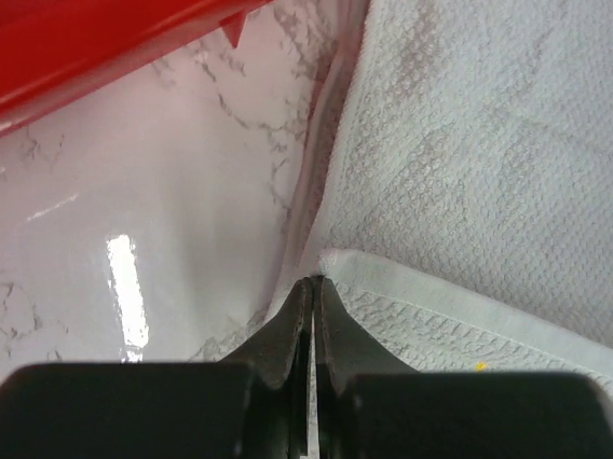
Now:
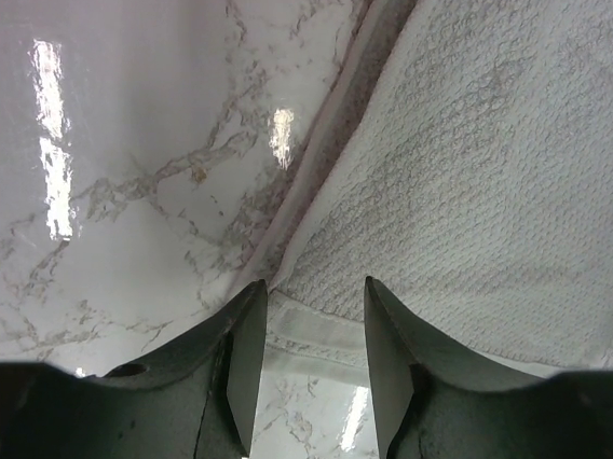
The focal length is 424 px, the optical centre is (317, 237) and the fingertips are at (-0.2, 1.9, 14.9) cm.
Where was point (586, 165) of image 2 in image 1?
[551, 202]
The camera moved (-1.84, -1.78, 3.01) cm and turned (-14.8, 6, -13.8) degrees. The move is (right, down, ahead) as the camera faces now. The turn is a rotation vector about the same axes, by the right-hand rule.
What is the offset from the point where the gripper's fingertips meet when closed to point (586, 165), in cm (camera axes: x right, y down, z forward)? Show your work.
Same point in image 1: (551, 202)
Lens distortion: small
Corrected for the turn = (551, 202) rotated by (14.8, -6, 13.8) degrees = (518, 145)
Parallax in x = 518 − 586 = -68 px
Pixels from centre = 518 − 317 = 201 px
Depth = (focal length × move right − pixels from centre × move ahead) ÷ parallax = (424 × (-1.84) − 201 × 3.01) ÷ (-68) = (-780.16 − 605.01) ÷ (-68) = -1385.17 ÷ (-68) = 20.4 cm
Right of the camera = (x − centre x) × depth ÷ focal length = (586 − 317) × 20.4 ÷ 424 = 12.9 cm
Down from the camera = (y − centre y) × depth ÷ focal length = (165 − 237) × 20.4 ÷ 424 = -3.5 cm
Offset = (right, down, depth) − fingertips = (12.9, -3.5, 20.4) − (-0.2, 1.9, 14.9) = (13.1, -5.4, 5.5) cm
Would closing now pinch that exact spot? no
